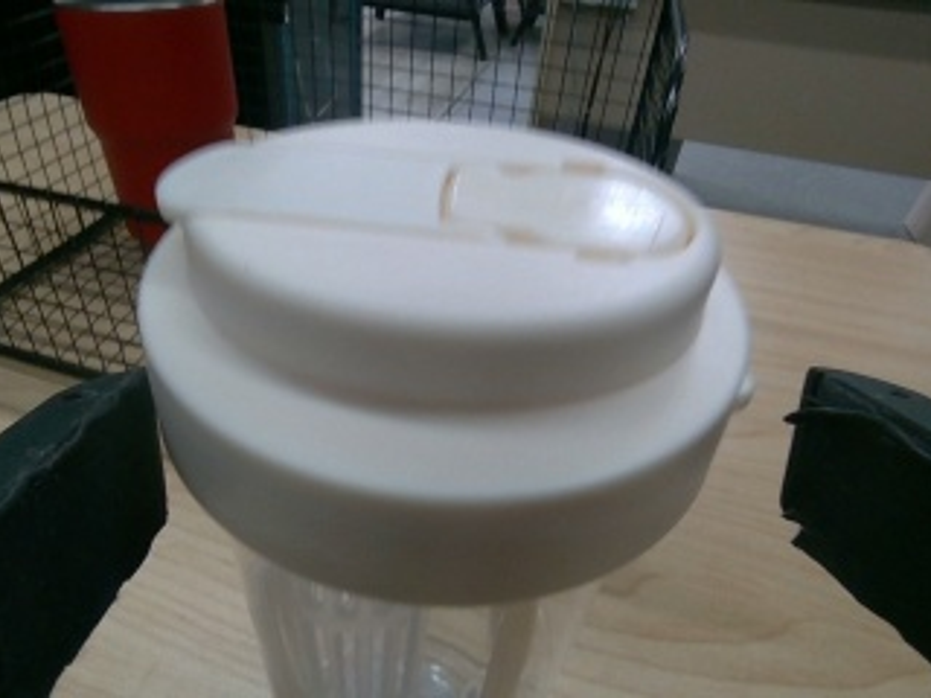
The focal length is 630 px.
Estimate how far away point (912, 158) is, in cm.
138.7
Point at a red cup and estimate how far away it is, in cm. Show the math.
Position in the image: (146, 50)
Opposite edges: (85, 107), (233, 88)
Size in the image = sqrt((233 - 85)^2 + (107 - 88)^2) = 149 px
Physical size: about 7.6 cm
Distance = focal length * physical size / size in the image = 630 * 7.6 / 149 = 32.1 cm
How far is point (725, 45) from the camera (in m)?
1.367
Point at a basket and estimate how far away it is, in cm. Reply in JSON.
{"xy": [327, 62], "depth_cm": 179.2}
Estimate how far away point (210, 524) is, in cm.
24.6
